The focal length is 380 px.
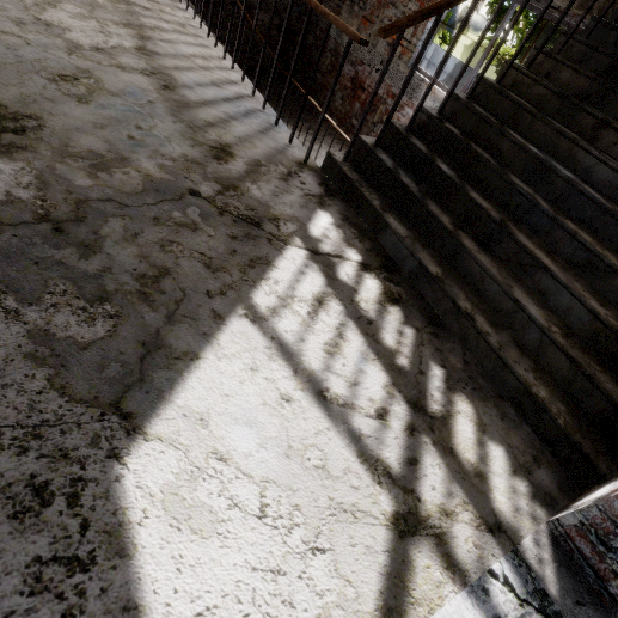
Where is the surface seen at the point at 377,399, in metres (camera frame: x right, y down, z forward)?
(0.27, 0.36, 1.50)

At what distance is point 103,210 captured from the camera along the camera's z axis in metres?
1.68

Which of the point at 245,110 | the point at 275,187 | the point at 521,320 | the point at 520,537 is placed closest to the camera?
the point at 520,537

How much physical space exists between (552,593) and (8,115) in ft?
9.82

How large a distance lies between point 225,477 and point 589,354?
171cm

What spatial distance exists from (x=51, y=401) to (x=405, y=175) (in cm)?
226

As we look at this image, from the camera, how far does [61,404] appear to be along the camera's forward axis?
42.3 inches

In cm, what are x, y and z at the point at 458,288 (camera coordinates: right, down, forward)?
(80, -11, 203)

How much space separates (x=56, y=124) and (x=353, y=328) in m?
1.82

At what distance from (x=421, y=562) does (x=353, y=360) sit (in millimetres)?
736

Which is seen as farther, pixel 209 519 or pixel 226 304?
pixel 226 304

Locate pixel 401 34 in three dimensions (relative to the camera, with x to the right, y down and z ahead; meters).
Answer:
(0.52, -1.53, 2.17)

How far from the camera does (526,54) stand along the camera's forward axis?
2142cm

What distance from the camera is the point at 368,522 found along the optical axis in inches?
45.2

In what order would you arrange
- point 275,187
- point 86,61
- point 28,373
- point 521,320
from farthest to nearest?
point 86,61
point 275,187
point 521,320
point 28,373

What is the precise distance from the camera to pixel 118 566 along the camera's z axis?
2.88ft

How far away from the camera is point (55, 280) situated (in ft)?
4.42

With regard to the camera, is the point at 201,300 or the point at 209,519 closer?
the point at 209,519

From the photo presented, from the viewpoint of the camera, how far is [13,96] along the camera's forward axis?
6.64 feet

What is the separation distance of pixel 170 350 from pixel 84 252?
549mm

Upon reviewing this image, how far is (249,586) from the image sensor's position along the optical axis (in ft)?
3.07

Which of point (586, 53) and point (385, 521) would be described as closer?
point (385, 521)

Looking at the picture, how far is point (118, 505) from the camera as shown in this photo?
0.96 metres
